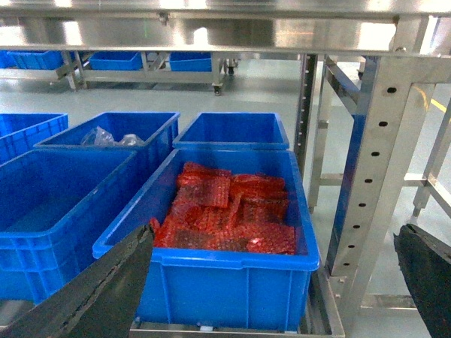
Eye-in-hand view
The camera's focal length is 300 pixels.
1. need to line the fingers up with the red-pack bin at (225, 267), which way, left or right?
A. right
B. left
B. left
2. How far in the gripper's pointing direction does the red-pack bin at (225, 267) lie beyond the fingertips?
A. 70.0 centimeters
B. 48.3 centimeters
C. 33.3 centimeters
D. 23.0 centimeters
D. 23.0 centimeters
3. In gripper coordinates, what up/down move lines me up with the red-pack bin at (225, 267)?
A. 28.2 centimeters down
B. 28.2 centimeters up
A. 28.2 centimeters down
